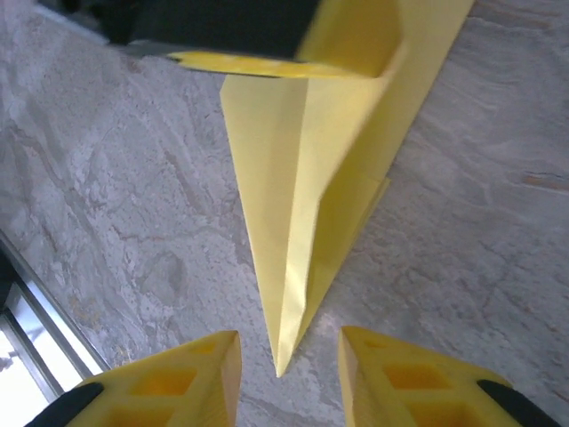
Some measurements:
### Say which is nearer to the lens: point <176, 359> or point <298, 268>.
Point <176, 359> sits closer.

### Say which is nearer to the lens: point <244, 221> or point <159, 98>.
Point <244, 221> sits closer.

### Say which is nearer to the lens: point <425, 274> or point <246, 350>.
Point <425, 274> sits closer.

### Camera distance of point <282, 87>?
About 16.1 cm from the camera.

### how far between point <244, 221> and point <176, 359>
Straight line: 9.8 cm.

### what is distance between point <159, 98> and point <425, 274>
approx 17.1 cm

